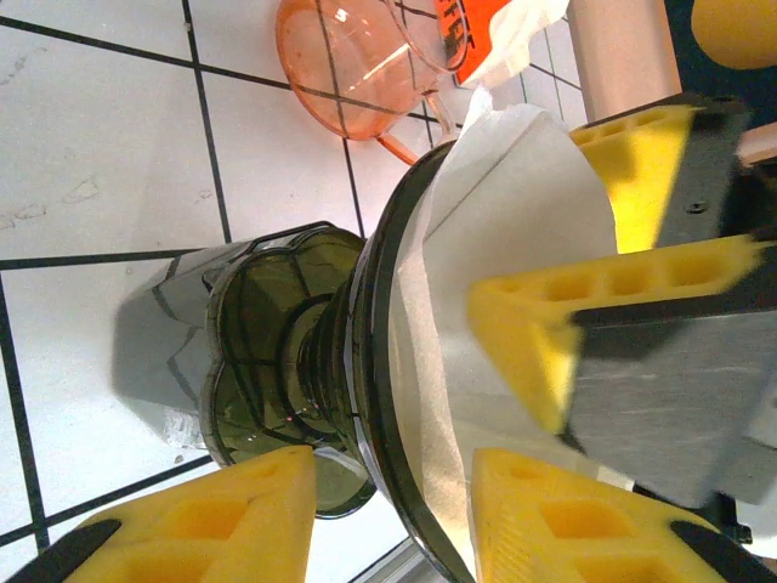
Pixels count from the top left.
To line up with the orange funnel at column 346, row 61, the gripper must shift left.
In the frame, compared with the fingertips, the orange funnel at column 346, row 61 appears higher.
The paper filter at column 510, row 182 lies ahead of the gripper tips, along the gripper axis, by 0.048 metres.
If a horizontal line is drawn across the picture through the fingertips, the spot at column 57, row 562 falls below it.
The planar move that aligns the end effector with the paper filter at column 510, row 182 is 0.029 metres to the right and 0.045 metres up.
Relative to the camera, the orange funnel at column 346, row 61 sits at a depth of 0.335 metres.
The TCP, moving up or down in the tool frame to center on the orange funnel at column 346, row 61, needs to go 0.070 metres up.
